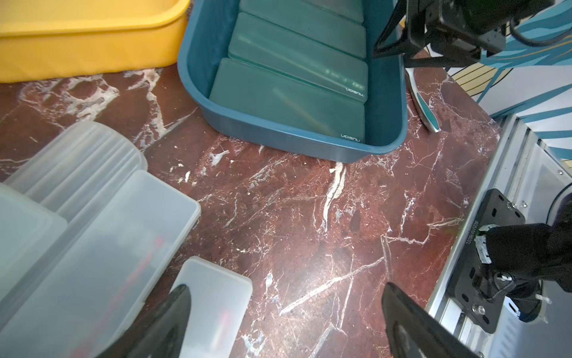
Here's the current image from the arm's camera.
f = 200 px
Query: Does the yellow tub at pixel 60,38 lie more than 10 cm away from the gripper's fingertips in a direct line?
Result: yep
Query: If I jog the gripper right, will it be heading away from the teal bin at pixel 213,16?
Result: yep
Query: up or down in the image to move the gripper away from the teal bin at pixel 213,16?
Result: down
